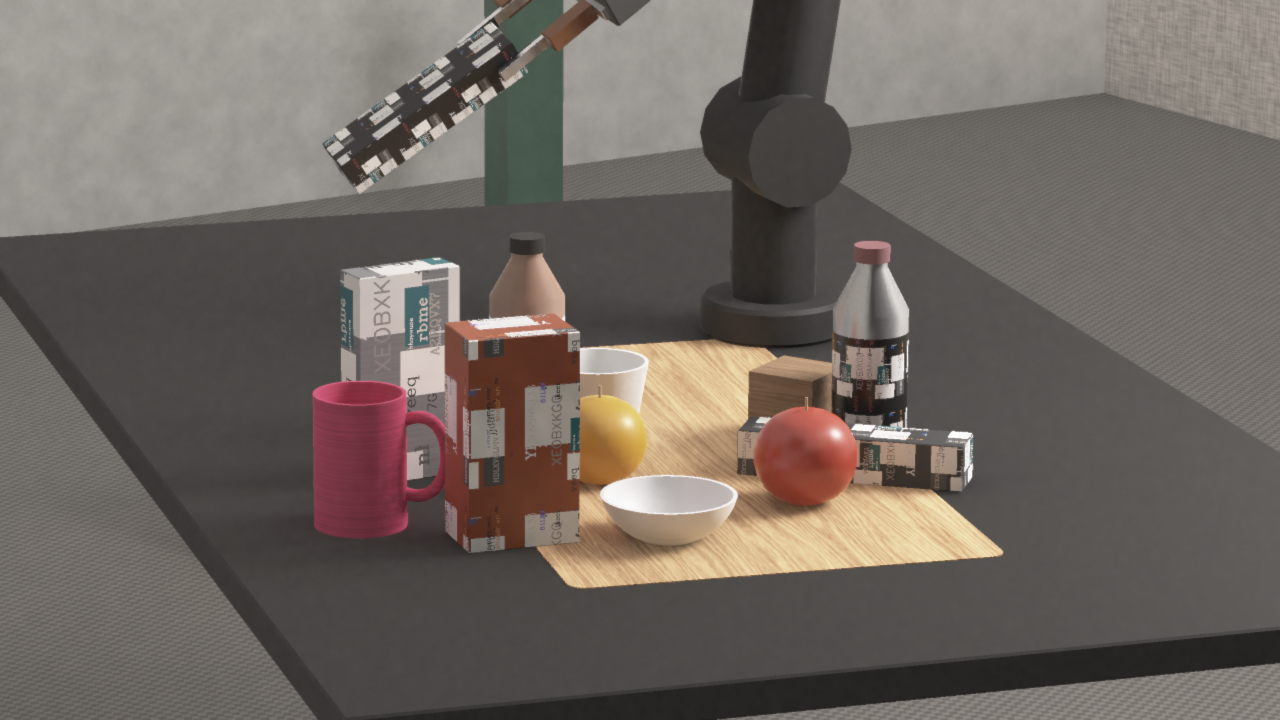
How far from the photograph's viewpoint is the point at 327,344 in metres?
4.185

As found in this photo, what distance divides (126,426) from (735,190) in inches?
24.83

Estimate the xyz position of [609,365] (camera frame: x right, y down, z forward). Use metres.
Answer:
(-0.026, 0.005, 3.878)

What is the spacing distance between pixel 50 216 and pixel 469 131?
80.1cm

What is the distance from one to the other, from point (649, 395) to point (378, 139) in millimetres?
327

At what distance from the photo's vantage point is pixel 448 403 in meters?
3.584

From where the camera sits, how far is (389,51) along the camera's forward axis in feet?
25.397

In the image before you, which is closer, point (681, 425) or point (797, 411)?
point (797, 411)

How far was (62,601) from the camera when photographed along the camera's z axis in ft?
18.354

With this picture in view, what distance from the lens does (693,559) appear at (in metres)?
3.555

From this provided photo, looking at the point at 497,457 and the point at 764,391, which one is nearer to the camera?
the point at 497,457

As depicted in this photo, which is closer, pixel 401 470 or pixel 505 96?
pixel 401 470

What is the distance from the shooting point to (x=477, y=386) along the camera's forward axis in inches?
139.09

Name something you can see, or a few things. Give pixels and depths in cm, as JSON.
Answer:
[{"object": "bowl", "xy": [668, 507], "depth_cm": 364.7}, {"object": "bottle", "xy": [870, 343], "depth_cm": 378.6}]

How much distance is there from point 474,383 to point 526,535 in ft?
0.438

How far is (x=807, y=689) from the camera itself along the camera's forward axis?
3.298 m

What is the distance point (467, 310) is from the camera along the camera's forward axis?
4.310m

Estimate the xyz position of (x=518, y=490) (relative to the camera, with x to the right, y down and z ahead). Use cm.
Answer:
(-9.5, 10.2, 356.6)
